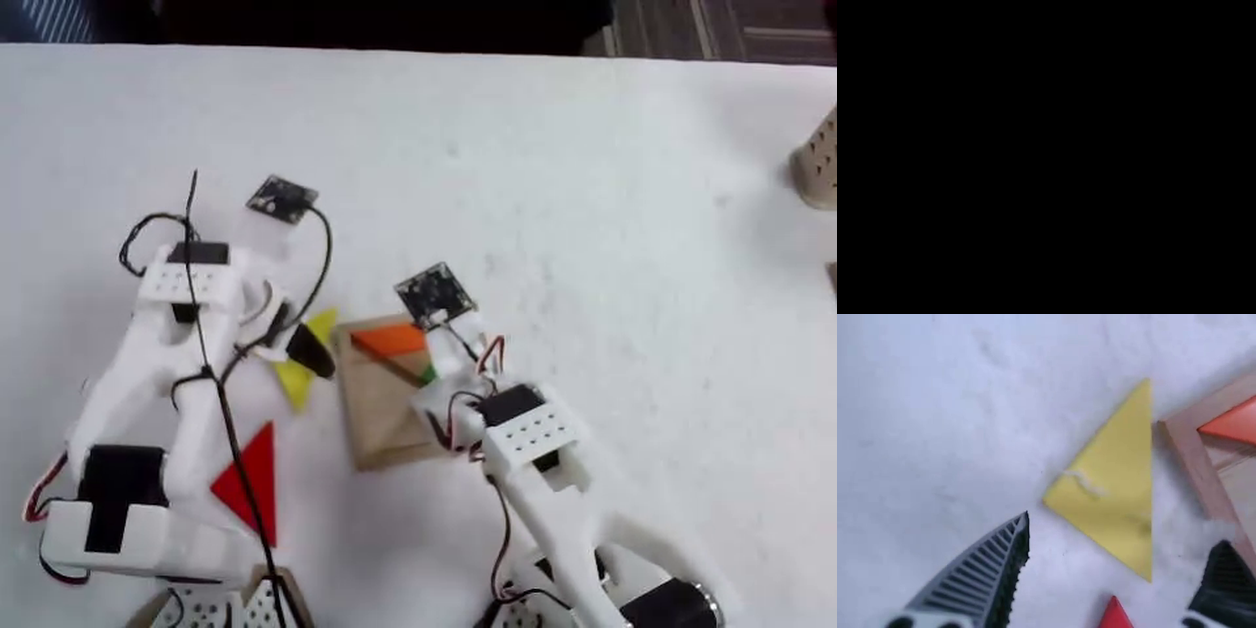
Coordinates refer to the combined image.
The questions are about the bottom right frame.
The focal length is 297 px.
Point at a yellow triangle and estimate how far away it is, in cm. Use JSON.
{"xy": [1111, 491], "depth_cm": 12.6}
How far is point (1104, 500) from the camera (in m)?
0.128
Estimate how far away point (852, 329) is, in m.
0.115
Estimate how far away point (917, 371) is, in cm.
12.0
